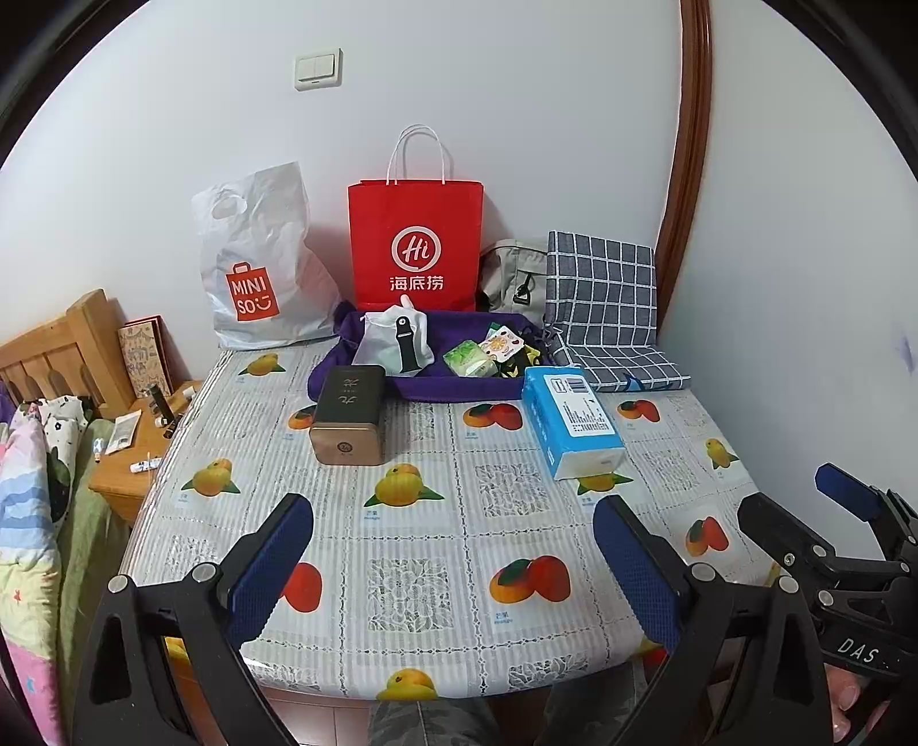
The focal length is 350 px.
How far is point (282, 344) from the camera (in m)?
0.581
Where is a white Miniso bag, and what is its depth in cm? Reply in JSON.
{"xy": [272, 294], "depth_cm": 49.6}
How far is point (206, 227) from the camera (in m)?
0.414
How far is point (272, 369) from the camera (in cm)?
54.0
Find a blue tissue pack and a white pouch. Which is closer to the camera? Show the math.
Blue tissue pack: at (578, 436), depth ≈ 39.1 cm
White pouch: at (393, 343), depth ≈ 53.8 cm
Depths: 39.1 < 53.8
Answer: blue tissue pack
